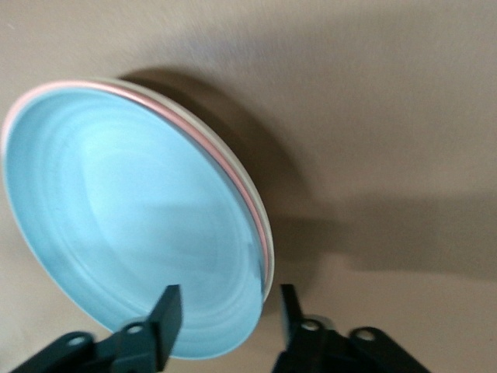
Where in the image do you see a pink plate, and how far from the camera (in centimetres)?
(208, 144), 14.3 centimeters
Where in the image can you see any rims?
(259, 220)
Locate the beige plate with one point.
(250, 189)
